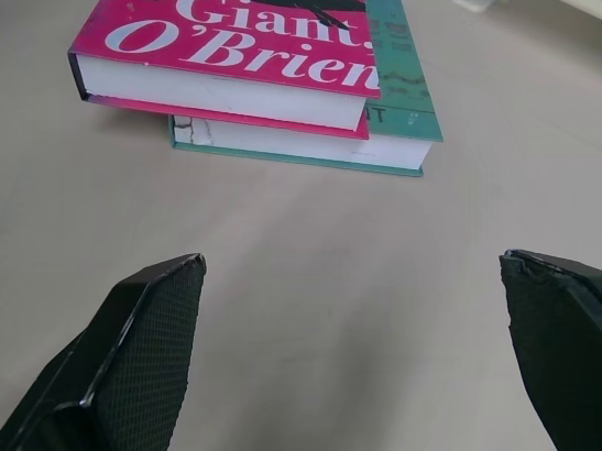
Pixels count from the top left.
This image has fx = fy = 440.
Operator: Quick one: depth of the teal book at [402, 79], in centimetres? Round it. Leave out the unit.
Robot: 30
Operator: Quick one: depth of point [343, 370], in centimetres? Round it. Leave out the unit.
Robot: 20
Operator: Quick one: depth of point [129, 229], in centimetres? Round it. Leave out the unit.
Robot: 23
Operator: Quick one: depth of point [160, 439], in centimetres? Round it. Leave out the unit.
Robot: 8
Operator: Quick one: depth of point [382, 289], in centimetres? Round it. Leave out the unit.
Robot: 23
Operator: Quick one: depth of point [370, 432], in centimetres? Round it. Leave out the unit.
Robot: 18
